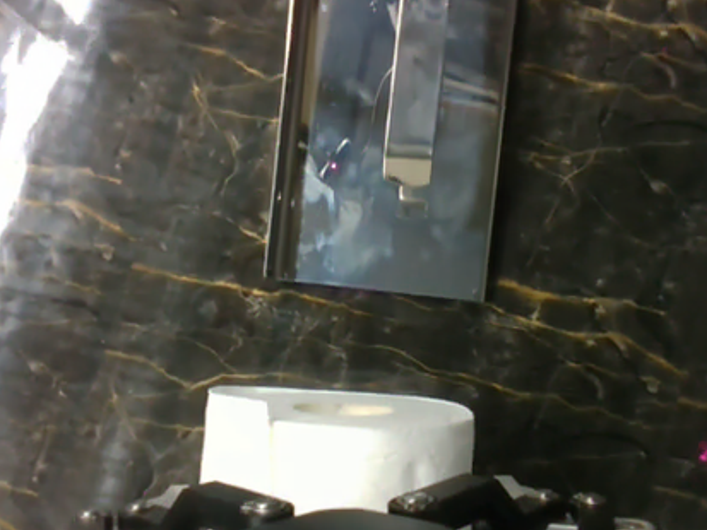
[request] Point (473,406) — depth? Tell me briefly.
[reply] Around 35.0cm.
[request] From the camera's point of view, is point (564,308) more than 76cm away? Return a boolean.
[reply] False
[request] Quick one: the roll at (332,448) or point (632,118), which is farther out from the camera? Tell me briefly.
[reply] It would be point (632,118).
[request] I'm trying to tell which is farther from the camera, the holder at (392,132) or point (319,339). Tell me briefly.
[reply] point (319,339)
[request] Distance, the roll at (332,448) to the holder at (392,132)? Tell me briefly.
[reply] About 11.4cm, straight-line.
